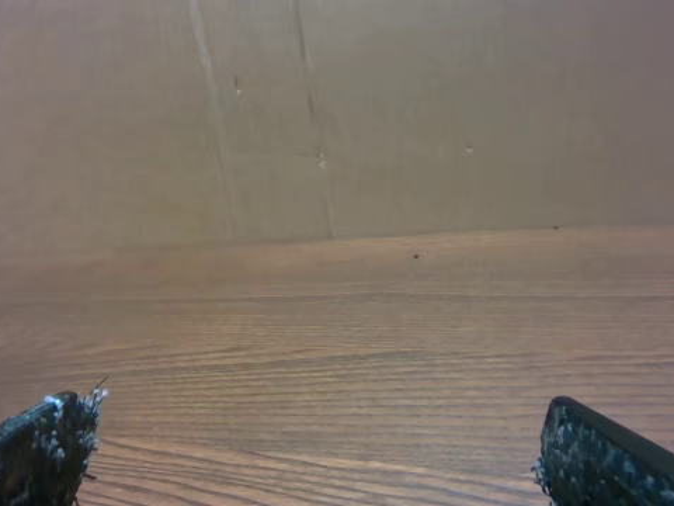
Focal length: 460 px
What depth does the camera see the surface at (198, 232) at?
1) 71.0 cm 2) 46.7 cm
1) 71.0 cm

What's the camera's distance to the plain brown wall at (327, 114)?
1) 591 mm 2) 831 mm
1) 591 mm

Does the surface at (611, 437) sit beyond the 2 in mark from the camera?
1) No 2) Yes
2) Yes

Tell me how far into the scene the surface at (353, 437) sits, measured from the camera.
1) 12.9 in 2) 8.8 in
1) 12.9 in

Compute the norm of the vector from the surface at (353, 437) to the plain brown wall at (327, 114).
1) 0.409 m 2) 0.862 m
1) 0.409 m

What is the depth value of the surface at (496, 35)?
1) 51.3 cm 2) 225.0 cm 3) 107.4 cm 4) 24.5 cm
1) 51.3 cm

